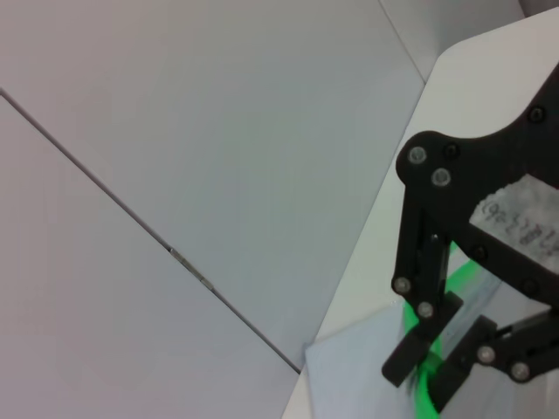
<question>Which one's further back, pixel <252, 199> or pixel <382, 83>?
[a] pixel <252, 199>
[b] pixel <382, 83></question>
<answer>[b]</answer>
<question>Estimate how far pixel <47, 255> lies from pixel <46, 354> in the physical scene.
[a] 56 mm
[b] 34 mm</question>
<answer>[a]</answer>
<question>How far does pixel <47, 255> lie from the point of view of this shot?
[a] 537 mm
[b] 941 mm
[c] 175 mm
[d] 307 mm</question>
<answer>[d]</answer>
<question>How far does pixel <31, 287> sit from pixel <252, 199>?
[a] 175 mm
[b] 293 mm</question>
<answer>[a]</answer>
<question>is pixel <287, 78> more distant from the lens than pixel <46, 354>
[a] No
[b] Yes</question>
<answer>[b]</answer>
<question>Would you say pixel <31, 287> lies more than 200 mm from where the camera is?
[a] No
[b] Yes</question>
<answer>[b]</answer>
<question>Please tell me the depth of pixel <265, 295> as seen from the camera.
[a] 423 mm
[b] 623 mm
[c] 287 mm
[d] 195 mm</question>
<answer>[a]</answer>
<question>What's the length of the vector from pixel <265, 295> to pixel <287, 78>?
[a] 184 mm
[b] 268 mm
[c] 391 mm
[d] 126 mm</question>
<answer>[a]</answer>
